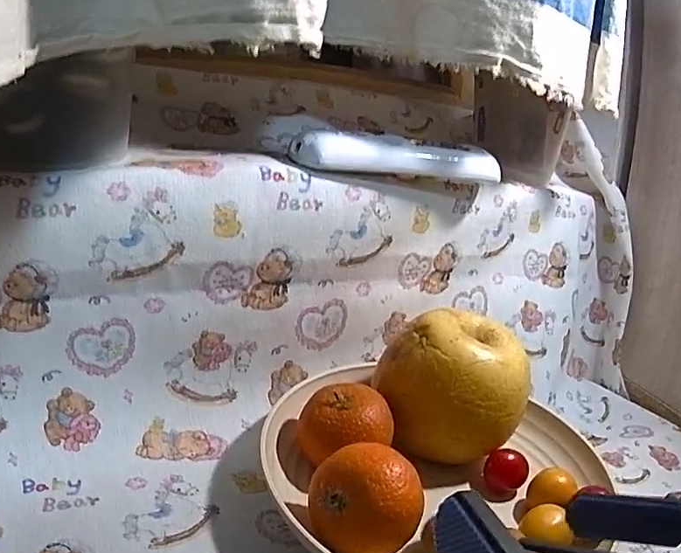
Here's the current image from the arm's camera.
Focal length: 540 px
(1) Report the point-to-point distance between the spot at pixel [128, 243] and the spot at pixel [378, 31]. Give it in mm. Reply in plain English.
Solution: Straight line: 213 mm.
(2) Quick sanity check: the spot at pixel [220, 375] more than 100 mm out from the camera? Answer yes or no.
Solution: Yes.
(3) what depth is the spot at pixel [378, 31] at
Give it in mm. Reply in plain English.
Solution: About 328 mm.
